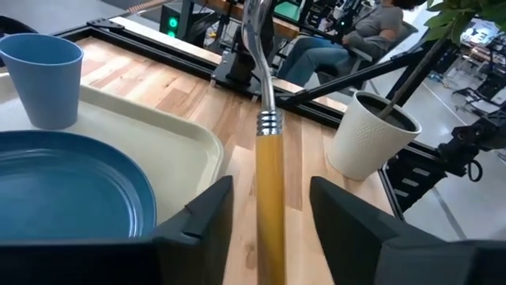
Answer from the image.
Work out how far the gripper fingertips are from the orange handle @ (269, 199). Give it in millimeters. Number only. 14
